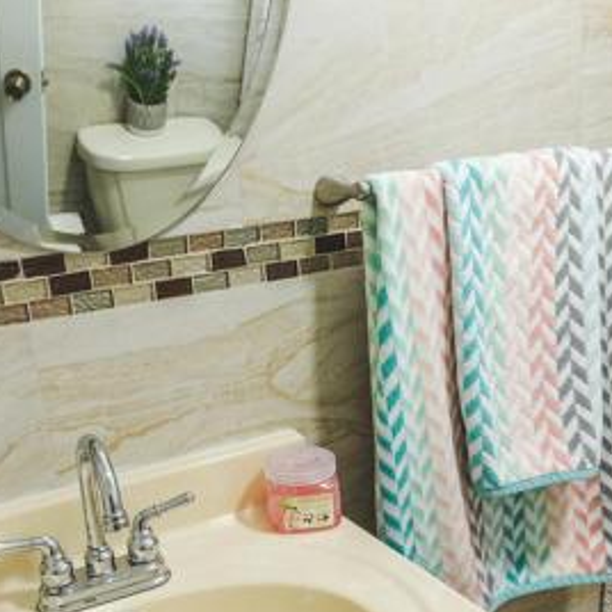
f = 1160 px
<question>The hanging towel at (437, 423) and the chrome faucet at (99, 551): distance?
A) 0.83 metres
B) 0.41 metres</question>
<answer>B</answer>
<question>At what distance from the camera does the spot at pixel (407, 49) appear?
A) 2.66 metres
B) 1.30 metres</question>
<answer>B</answer>
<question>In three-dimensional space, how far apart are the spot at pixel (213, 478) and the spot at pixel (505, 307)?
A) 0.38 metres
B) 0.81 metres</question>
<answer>A</answer>
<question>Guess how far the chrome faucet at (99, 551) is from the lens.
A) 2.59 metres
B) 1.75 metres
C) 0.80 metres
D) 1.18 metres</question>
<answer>D</answer>
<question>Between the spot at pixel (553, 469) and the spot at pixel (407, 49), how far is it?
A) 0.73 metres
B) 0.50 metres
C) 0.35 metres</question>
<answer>B</answer>
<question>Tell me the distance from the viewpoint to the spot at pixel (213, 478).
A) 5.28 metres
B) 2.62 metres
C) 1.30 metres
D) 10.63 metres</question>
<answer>C</answer>
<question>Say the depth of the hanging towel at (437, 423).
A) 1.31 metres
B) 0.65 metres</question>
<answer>A</answer>
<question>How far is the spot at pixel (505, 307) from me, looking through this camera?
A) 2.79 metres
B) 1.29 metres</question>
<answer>B</answer>
